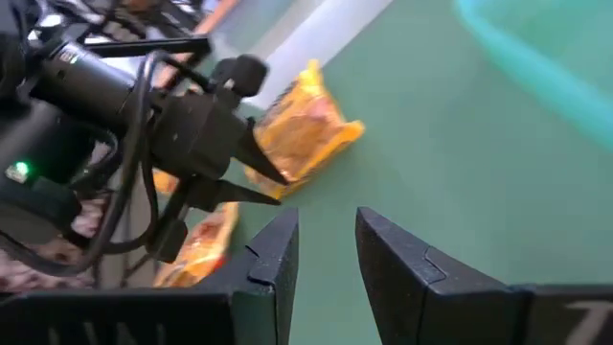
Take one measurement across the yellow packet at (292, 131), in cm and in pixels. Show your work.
True span ≈ 8.0 cm
Edge pixels: (271, 106), (322, 166)
Span in the image = √((322 - 271)² + (166 - 106)²) = 79 px
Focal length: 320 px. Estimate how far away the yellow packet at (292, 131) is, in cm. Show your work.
Distance from the camera = focal length × true span / span in the image = 320 × 8.0 / 79 = 32.4 cm
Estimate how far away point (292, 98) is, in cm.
30.1
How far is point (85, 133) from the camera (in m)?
0.20
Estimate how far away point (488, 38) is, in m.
0.28
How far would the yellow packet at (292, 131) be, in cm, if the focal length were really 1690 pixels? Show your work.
Distance from the camera = focal length × true span / span in the image = 1690 × 8.0 / 79 = 171.1 cm
